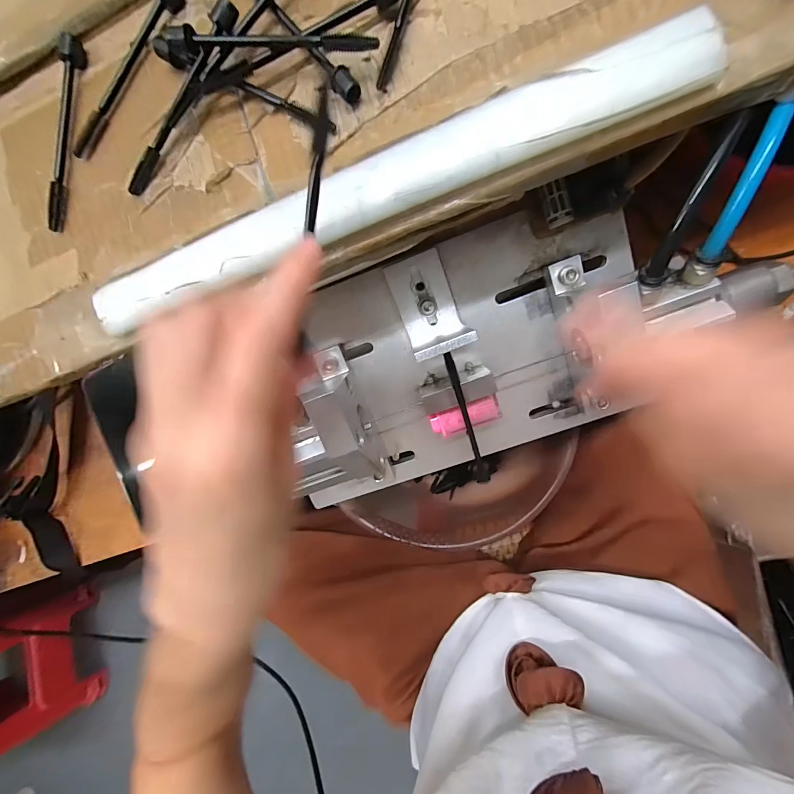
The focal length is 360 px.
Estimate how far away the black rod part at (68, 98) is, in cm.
19.6
